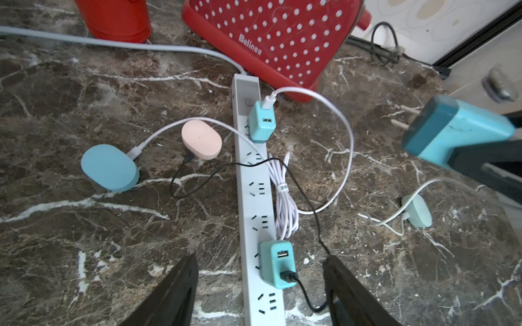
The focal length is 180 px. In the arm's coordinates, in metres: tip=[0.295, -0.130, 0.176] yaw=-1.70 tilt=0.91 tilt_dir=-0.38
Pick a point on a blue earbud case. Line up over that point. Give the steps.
Blue earbud case: at (110, 168)
Where the gripper would land: (220, 253)
Offset right in the picture ≈ -0.136 m
Offset up in the picture ≈ 0.086 m
Picture right, in the arm's axes = (cos(yaw), sin(yaw)) = (cos(-1.70), sin(-1.70)) = (-0.129, -0.992)
Picture up, in the arm's axes = (-sin(yaw), cos(yaw)) = (0.992, -0.129)
Move = offset right · picture right + offset up · picture up = -0.136 · (-0.129, -0.992) + 0.086 · (0.992, -0.129) = (0.103, 0.124) m
Target = tip + move = (0.295, -0.130) + (0.103, 0.124) = (0.398, -0.006) m
Distance to move = √(0.103² + 0.124²) = 0.161 m
Already lined up (within 0.02 m)? 0.161 ≥ 0.02, so no
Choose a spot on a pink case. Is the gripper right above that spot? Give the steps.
Pink case: at (201, 139)
Where the gripper would land: (220, 253)
Offset right in the picture ≈ -0.040 m
Offset up in the picture ≈ 0.137 m
Picture right, in the arm's axes = (cos(yaw), sin(yaw)) = (cos(-1.70), sin(-1.70)) = (-0.129, -0.992)
Picture up, in the arm's axes = (-sin(yaw), cos(yaw)) = (0.992, -0.129)
Move = offset right · picture right + offset up · picture up = -0.040 · (-0.129, -0.992) + 0.137 · (0.992, -0.129) = (0.141, 0.022) m
Target = tip + move = (0.295, -0.130) + (0.141, 0.022) = (0.436, -0.108) m
Distance to move = √(0.141² + 0.022²) = 0.143 m
Lined up (within 0.02 m)? 0.143 ≥ 0.02, so no
